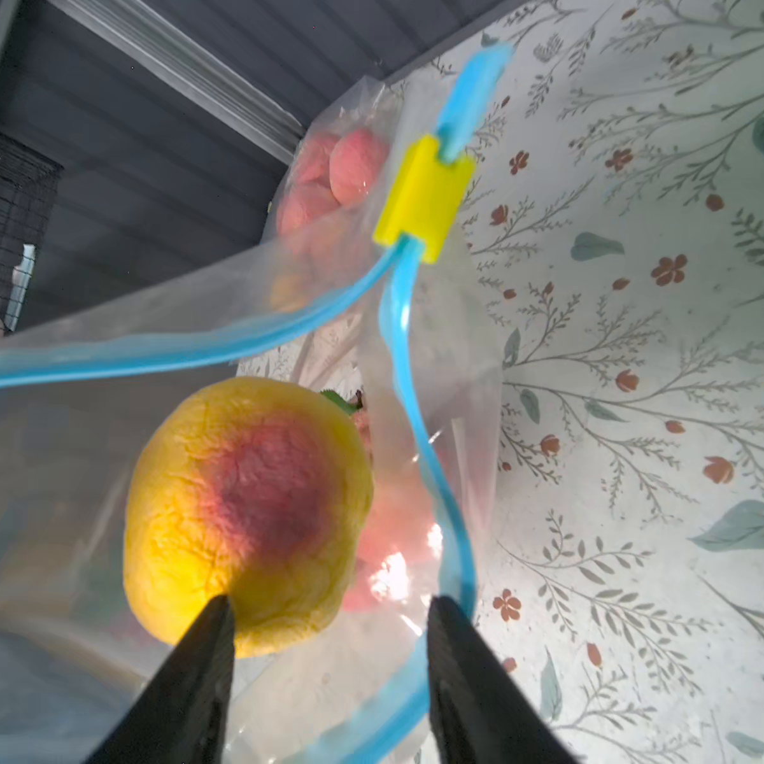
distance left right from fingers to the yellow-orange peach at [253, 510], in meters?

0.020 m left.

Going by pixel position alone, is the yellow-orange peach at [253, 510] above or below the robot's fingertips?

Above.

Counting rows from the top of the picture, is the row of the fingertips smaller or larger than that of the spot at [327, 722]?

Smaller.

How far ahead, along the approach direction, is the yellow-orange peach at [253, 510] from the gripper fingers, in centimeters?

1.2 cm.

